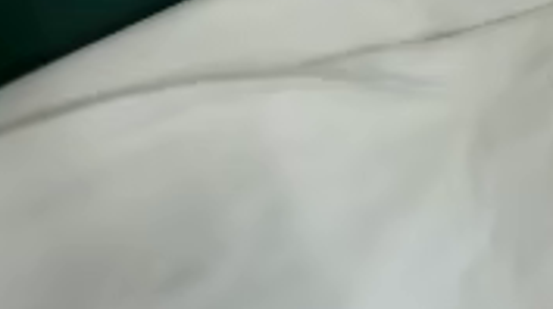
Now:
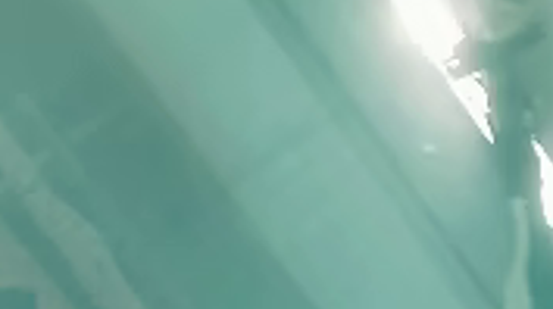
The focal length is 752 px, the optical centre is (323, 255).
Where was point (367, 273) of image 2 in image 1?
[418, 255]
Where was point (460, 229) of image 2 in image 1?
[536, 222]
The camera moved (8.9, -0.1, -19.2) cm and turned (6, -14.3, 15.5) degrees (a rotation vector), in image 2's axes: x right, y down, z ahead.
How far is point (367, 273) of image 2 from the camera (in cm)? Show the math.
Match in image 1: (418, 255)
Lens distortion: small
With the camera's turn undone = (418, 255) rotated by (-6, 14.3, -15.5) degrees = (625, 282)
Disparity in x = 625 - 367 = 258 px
Pixels from centre = 625 - 323 = 302 px
Depth = (focal length * move right - pixels from centre * move ahead) / disparity = (752 * 8.9 - 302 * (-19.2)) / 258 = (6692.8 - (-5798.4)) / 258 = 12491.2 / 258 = 48.4 cm
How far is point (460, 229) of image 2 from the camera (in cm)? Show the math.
Match in image 1: (536, 222)
Lens distortion: small
With the camera's turn undone = (536, 222) rotated by (-6, 14.3, -15.5) degrees = (748, 212)
Disparity in x = 748 - 460 = 288 px
Pixels from centre = 748 - 323 = 425 px
Depth = (focal length * move right - pixels from centre * move ahead) / disparity = (752 * 8.9 - 425 * (-19.2)) / 288 = (6692.8 - (-8160)) / 288 = 14852.8 / 288 = 51.6 cm
